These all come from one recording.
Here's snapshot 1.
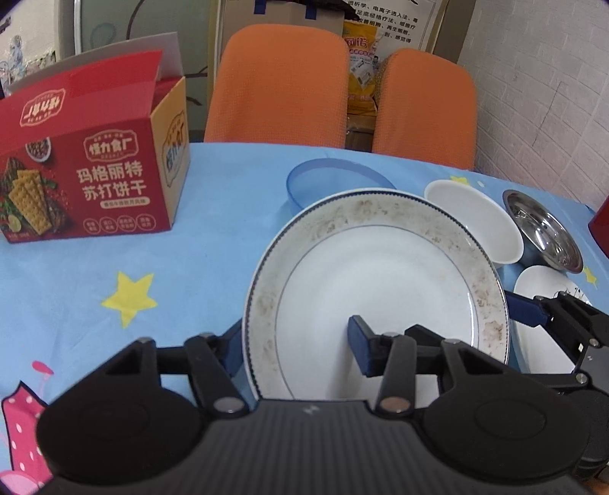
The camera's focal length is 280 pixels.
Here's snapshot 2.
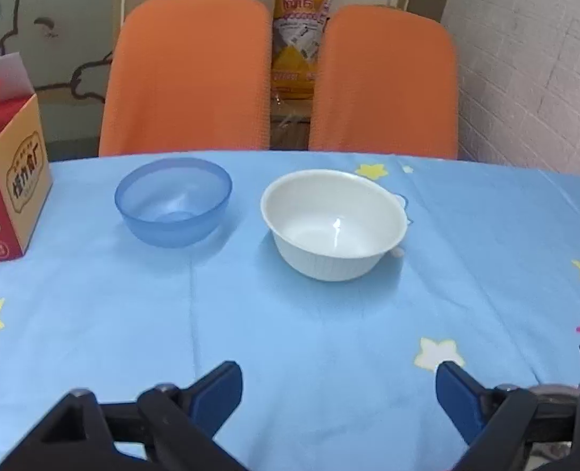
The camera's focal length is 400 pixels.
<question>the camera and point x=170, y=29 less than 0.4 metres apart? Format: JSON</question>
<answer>{"answer": false}</answer>
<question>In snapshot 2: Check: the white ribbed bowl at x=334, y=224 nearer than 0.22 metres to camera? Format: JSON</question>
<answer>{"answer": false}</answer>
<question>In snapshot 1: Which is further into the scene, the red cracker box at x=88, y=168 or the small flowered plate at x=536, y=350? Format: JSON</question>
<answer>{"answer": "small flowered plate"}</answer>
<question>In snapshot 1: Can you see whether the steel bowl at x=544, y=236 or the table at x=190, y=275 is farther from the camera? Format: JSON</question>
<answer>{"answer": "steel bowl"}</answer>
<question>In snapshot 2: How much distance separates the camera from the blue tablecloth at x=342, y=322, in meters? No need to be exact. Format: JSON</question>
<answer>{"answer_m": 0.28}</answer>
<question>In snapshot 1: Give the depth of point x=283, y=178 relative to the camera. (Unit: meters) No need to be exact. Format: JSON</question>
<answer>{"answer_m": 0.30}</answer>
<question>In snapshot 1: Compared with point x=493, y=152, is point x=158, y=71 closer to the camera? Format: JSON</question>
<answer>{"answer": true}</answer>
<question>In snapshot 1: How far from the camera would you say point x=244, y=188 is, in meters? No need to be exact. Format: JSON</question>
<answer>{"answer_m": 0.28}</answer>
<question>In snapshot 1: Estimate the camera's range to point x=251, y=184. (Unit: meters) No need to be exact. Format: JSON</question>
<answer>{"answer_m": 0.29}</answer>
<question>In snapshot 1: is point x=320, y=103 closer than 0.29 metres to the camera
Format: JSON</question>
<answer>{"answer": false}</answer>
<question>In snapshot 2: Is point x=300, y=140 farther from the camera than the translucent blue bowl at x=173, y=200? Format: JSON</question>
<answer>{"answer": true}</answer>
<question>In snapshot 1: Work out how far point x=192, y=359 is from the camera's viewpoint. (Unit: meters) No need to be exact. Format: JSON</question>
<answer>{"answer_m": 0.08}</answer>
